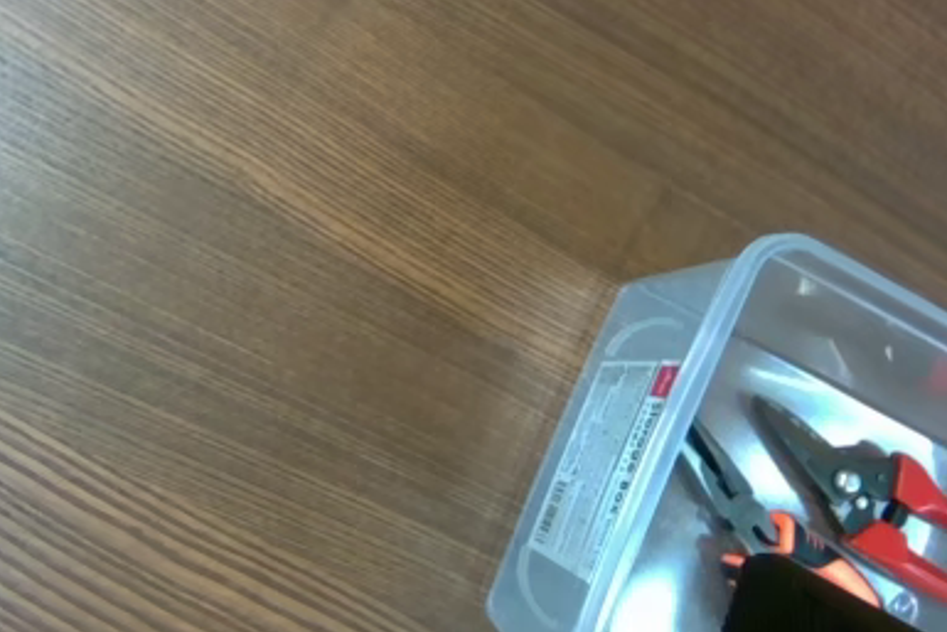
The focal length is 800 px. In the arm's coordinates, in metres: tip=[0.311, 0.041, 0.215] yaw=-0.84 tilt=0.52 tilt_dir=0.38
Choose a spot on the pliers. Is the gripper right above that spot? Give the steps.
Pliers: pixel (874, 483)
Going straight down, the gripper lands at: (243, 411)
Offset right in the picture ≈ 0.287 m
Offset up in the picture ≈ -0.035 m
Picture right, in the arm's axes = (cos(yaw), sin(yaw)) = (cos(-0.84), sin(-0.84)) = (0.667, -0.745)
Picture up, in the arm's axes = (-sin(yaw), cos(yaw)) = (0.745, 0.667)
Move = offset right × picture right + offset up × picture up = 0.287 × (0.667, -0.745) + (-0.035) × (0.745, 0.667) = (0.165, -0.237) m
Target = tip + move = (0.311, 0.041) + (0.165, -0.237) = (0.476, -0.196) m
Distance to move = √(0.165² + (-0.237)²) = 0.289 m
Lined up (within 0.02 m)? 0.289 ≥ 0.02, so no
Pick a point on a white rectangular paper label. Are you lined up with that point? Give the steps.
White rectangular paper label: pixel (621, 409)
Going straight down, the gripper lands at: (243, 411)
Offset right in the picture ≈ 0.136 m
Offset up in the picture ≈ 0.005 m
Picture right, in the arm's axes = (cos(yaw), sin(yaw)) = (cos(-0.84), sin(-0.84)) = (0.667, -0.745)
Picture up, in the arm's axes = (-sin(yaw), cos(yaw)) = (0.745, 0.667)
Move = offset right × picture right + offset up × picture up = 0.136 × (0.667, -0.745) + 0.005 × (0.745, 0.667) = (0.094, -0.098) m
Target = tip + move = (0.311, 0.041) + (0.094, -0.098) = (0.405, -0.057) m
Distance to move = √(0.094² + (-0.098)²) = 0.136 m
Lined up (within 0.02 m)? 0.136 ≥ 0.02, so no
